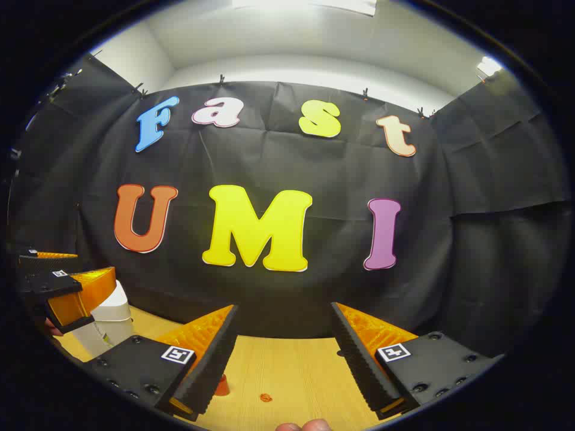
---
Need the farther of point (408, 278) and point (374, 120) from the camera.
Farther: point (374, 120)

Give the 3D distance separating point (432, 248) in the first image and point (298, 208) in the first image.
~25.5 inches

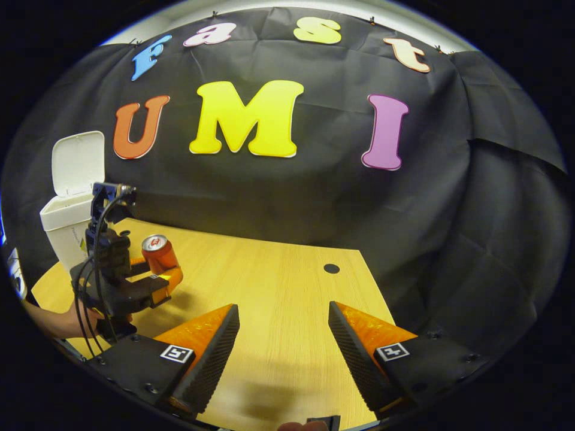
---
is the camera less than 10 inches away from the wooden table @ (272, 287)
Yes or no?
no

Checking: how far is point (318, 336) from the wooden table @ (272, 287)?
That's roughly 8.3 inches.

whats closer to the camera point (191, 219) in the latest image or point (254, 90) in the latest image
Point (254, 90) in the latest image sits closer.

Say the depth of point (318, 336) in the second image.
The depth is 13.7 inches.

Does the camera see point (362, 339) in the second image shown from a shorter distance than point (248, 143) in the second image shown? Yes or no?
yes

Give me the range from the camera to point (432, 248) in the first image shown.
The depth is 26.5 inches.

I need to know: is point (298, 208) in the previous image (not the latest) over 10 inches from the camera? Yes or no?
yes

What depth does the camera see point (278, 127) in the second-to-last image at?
Depth: 29.6 inches.

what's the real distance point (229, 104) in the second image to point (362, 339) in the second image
Just about 27.1 inches.

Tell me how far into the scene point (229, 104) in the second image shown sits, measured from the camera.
Close to 19.9 inches.

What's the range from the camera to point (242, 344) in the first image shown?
21.7 inches from the camera.

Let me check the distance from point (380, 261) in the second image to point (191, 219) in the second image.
Best guess: 32.0 inches.

